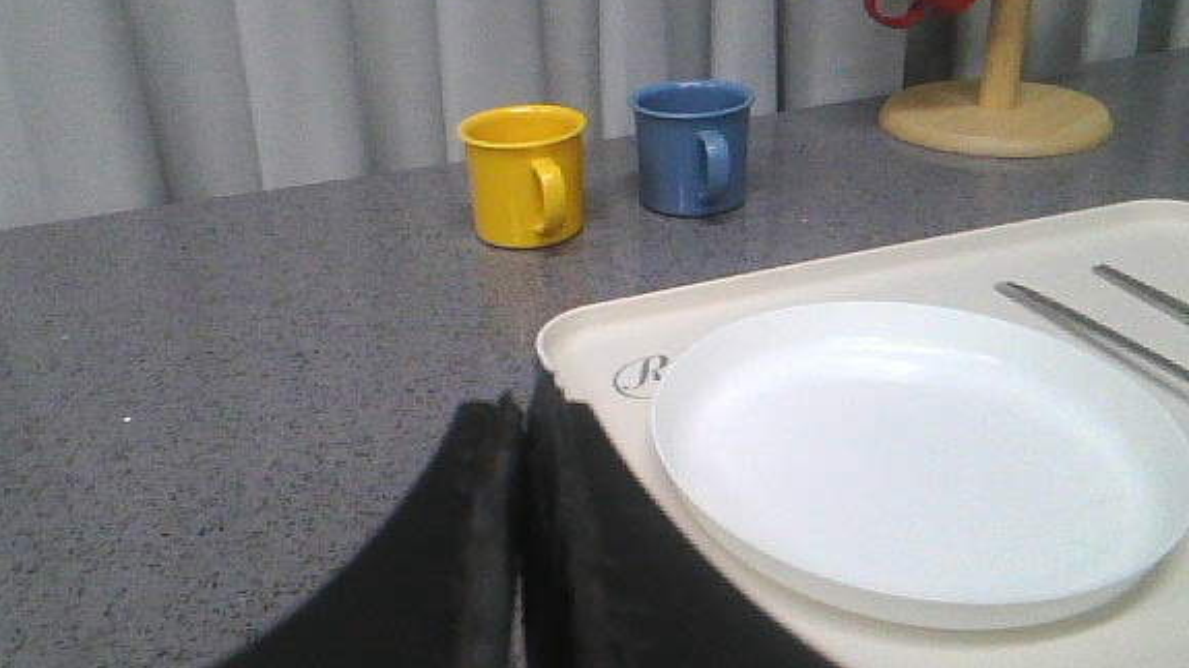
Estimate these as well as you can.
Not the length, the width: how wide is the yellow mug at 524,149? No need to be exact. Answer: Looks like 7 cm.
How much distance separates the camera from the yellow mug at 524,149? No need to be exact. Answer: I'd estimate 58 cm.
